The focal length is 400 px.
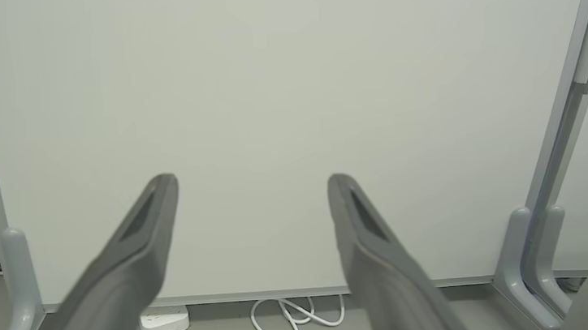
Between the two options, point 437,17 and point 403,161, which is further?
point 403,161

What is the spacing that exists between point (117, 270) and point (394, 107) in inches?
25.86

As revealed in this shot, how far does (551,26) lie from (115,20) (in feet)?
2.308

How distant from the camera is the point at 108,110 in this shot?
0.601m

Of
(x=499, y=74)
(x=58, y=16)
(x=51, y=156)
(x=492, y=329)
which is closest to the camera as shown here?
(x=58, y=16)

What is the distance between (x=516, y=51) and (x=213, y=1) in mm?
511

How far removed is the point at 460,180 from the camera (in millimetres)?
767

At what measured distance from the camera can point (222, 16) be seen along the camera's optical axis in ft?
1.905

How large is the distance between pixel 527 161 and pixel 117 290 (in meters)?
0.854

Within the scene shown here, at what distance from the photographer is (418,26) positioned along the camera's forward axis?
640mm

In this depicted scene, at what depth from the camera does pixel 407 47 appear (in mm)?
650

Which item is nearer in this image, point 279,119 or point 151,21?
point 151,21

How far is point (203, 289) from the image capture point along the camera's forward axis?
2.483 ft

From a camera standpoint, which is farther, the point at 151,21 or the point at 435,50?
the point at 435,50

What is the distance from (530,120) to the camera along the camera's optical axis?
0.745 metres

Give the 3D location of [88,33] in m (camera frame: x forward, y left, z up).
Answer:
(0.555, 0.302, 0.195)

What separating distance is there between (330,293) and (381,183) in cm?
25.4

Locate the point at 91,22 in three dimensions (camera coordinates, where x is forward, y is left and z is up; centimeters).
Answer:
(55.0, 29.5, 21.0)

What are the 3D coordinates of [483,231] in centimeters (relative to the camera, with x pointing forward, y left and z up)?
(82.3, -38.0, -13.3)

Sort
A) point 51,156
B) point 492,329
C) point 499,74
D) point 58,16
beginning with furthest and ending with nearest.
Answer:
point 492,329
point 499,74
point 51,156
point 58,16

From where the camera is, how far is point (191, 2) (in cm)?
56.6

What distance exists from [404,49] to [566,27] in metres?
0.290

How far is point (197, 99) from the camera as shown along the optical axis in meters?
0.619
